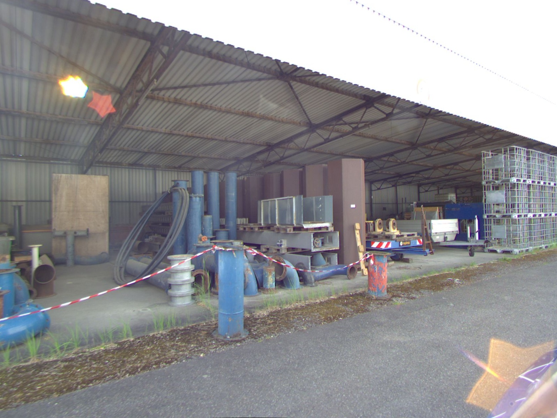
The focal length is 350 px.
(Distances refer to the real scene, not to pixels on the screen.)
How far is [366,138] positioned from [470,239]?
7.63 meters

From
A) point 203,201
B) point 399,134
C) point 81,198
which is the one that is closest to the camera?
point 203,201

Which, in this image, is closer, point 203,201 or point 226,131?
point 203,201

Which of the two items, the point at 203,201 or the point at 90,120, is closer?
the point at 203,201

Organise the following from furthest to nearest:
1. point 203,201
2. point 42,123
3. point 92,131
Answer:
point 92,131
point 42,123
point 203,201

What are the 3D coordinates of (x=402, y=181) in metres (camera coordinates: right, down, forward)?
(11.53, -2.45, 33.12)

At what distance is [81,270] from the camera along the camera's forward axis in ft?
29.4

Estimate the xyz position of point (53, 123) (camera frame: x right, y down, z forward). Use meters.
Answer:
(-7.91, -2.90, 11.57)

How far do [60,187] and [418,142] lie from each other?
17057 mm

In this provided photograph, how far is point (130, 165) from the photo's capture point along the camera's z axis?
17765 millimetres

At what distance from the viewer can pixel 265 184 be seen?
36.5 ft

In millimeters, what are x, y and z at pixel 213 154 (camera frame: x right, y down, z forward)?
(-3345, -2704, 17645)

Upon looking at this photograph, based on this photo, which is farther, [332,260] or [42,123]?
[42,123]

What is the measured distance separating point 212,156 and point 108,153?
195 inches

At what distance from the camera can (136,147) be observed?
1521cm

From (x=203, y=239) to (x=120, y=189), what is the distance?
11.4 m

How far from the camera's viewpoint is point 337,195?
8.66 metres

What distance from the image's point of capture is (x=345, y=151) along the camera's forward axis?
19.7 meters

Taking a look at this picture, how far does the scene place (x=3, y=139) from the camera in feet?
41.4

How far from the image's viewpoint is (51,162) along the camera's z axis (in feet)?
50.8

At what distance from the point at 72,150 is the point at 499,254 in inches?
663

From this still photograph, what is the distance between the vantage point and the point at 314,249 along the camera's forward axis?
7586mm

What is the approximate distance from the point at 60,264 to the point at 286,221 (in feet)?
24.1
